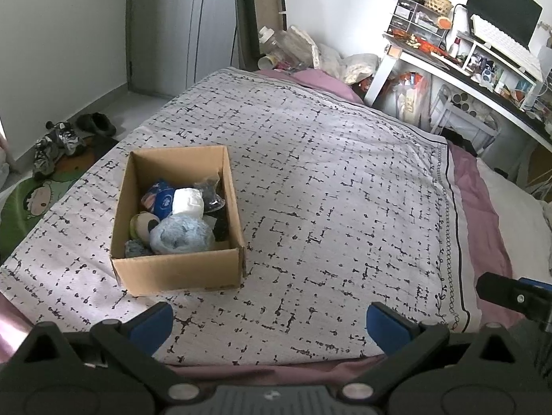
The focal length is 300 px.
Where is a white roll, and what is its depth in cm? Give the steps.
Location: (188, 201)
Edges: (172, 199), (203, 204)
Apparent span = √((203 - 172)² + (204 - 199)²) = 31 px
Real span ≈ 4.4 cm
Distance = focal length × real span / apparent span = 300 × 4.4 / 31 = 42.6 cm
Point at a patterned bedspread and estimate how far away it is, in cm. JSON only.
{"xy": [334, 207], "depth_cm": 51.5}
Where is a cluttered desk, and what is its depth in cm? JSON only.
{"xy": [474, 67], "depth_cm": 80.9}
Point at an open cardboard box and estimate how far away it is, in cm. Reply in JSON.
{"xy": [178, 275], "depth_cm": 33.3}
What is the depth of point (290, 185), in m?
0.534
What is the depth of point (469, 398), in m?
0.048
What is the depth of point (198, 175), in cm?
46.5
